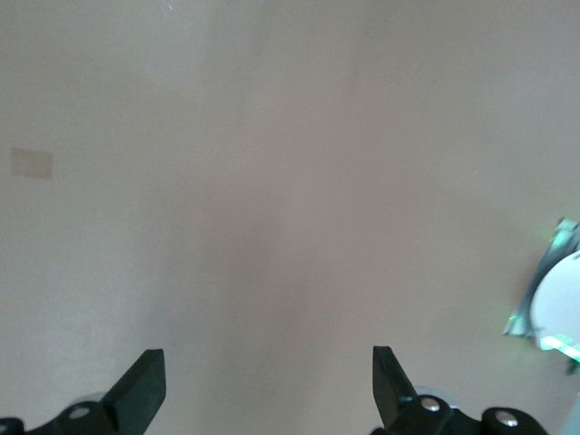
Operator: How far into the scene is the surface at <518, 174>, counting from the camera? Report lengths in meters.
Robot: 0.450
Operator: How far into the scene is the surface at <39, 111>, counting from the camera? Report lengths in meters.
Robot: 0.278
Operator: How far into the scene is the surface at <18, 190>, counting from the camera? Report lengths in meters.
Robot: 0.288
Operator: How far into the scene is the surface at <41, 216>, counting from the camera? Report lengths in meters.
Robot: 0.298
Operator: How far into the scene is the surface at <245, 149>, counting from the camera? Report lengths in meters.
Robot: 0.335
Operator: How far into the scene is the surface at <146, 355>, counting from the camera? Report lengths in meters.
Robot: 0.141
